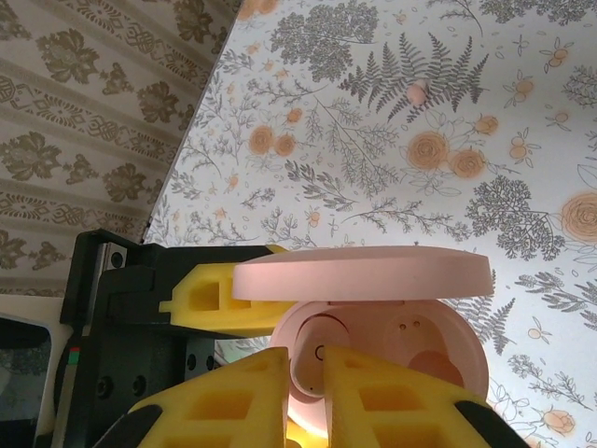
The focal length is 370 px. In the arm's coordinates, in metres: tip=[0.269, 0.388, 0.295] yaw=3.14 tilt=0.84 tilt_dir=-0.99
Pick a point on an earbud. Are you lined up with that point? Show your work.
Earbud: at (320, 331)
Spot straight below the gripper: (319, 359)
Gap right in the image ~ 0.000 m
Gap up in the image ~ 0.007 m
Image right, in the arm's axes = (cos(yaw), sin(yaw)) = (cos(3.14), sin(3.14)) = (-1.000, 0.002)
Image up, in the arm's axes = (-sin(yaw), cos(yaw)) = (-0.002, -1.000)
Move = gap right * image right + gap up * image up = 0.000 * (-1.000, 0.002) + 0.007 * (-0.002, -1.000) = (0.000, -0.007) m
Target = tip + move = (0.269, 0.388) + (0.000, -0.007) = (0.269, 0.381) m
Length of the move = sqrt(0.000**2 + (-0.007)**2) = 0.007 m
Lined up (within 0.02 m)? 0.007 < 0.02, so yes
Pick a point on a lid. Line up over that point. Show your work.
Lid: at (384, 273)
Spot straight below the gripper: (319, 359)
Gap right in the image ~ 0.029 m
Gap up in the image ~ 0.020 m
Image right, in the arm's axes = (cos(yaw), sin(yaw)) = (cos(3.14), sin(3.14)) = (-1.000, 0.002)
Image up, in the arm's axes = (-sin(yaw), cos(yaw)) = (-0.002, -1.000)
Move = gap right * image right + gap up * image up = 0.029 * (-1.000, 0.002) + 0.020 * (-0.002, -1.000) = (-0.029, -0.020) m
Target = tip + move = (0.269, 0.388) + (-0.029, -0.020) = (0.240, 0.368) m
Length of the move = sqrt((-0.029)**2 + (-0.020)**2) = 0.035 m
Lined up already (within 0.02 m)? 0.035 >= 0.02, so no
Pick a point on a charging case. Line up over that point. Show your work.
Charging case: at (366, 299)
Spot straight below the gripper: (319, 359)
Gap right in the image ~ 0.026 m
Gap up in the image ~ 0.015 m
Image right, in the arm's axes = (cos(yaw), sin(yaw)) = (cos(3.14), sin(3.14)) = (-1.000, 0.002)
Image up, in the arm's axes = (-sin(yaw), cos(yaw)) = (-0.002, -1.000)
Move = gap right * image right + gap up * image up = 0.026 * (-1.000, 0.002) + 0.015 * (-0.002, -1.000) = (-0.026, -0.015) m
Target = tip + move = (0.269, 0.388) + (-0.026, -0.015) = (0.243, 0.373) m
Length of the move = sqrt((-0.026)**2 + (-0.015)**2) = 0.030 m
Lined up already (within 0.02 m)? 0.030 >= 0.02, so no
